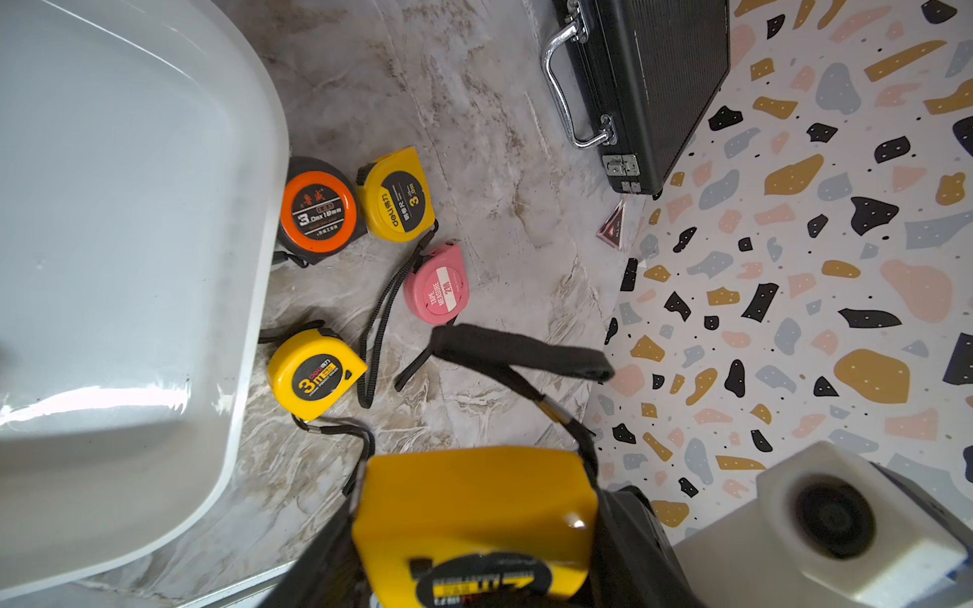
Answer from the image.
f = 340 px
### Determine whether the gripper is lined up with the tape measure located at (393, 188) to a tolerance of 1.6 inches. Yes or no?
no

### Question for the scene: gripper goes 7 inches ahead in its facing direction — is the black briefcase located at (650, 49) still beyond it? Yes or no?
yes

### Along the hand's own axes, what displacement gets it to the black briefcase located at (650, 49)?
15.7 centimetres to the right / 15.2 centimetres up / 32.3 centimetres forward

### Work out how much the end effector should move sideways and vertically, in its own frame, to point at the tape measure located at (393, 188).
6.1 centimetres to the left / 5.5 centimetres up

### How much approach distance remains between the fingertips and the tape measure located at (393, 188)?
approximately 18.8 centimetres

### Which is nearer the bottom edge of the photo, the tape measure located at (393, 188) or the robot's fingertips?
the robot's fingertips

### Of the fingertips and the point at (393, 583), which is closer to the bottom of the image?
the point at (393, 583)

